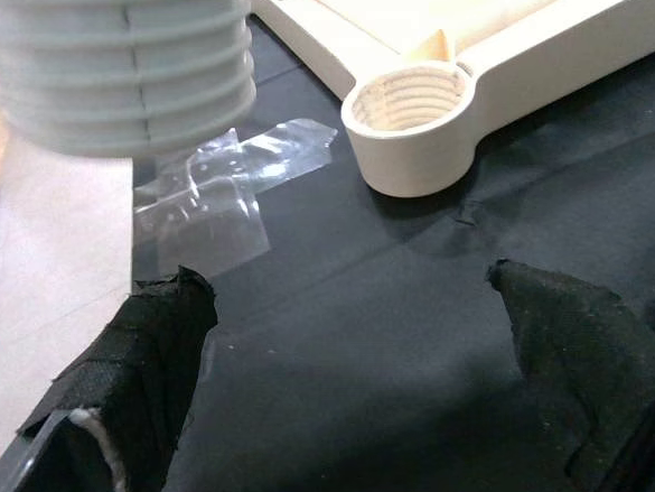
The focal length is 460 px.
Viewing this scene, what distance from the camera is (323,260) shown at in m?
0.202

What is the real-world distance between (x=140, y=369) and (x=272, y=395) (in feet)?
0.353

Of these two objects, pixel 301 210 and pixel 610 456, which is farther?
pixel 301 210

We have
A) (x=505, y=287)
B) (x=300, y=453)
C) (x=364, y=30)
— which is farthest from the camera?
(x=364, y=30)

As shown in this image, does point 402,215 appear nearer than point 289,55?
Yes

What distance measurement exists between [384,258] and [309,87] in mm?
168

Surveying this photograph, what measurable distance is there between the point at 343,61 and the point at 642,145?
15.2cm

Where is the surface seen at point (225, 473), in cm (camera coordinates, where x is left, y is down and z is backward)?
(3.5, 7.8, -15.4)

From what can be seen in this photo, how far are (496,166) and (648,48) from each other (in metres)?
0.089

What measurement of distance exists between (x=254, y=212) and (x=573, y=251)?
0.148 meters

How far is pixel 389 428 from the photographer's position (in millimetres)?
151

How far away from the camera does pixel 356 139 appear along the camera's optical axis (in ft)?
0.626

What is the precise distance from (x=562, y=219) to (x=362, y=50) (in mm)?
151

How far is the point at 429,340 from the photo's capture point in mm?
163

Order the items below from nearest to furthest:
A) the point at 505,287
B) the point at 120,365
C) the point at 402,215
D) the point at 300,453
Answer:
1. the point at 120,365
2. the point at 505,287
3. the point at 300,453
4. the point at 402,215

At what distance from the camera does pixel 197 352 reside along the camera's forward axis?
0.093m

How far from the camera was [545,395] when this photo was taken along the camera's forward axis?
82 millimetres

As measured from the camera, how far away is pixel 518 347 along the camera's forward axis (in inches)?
3.67

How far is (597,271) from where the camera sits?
15.7 centimetres

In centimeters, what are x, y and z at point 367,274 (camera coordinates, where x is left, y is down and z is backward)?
(-1.6, 1.2, -18.9)

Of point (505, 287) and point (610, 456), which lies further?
point (505, 287)

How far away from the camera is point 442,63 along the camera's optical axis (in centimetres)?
19.8

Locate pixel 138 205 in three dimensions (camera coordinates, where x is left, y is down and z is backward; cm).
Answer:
(11.2, -2.4, -26.6)
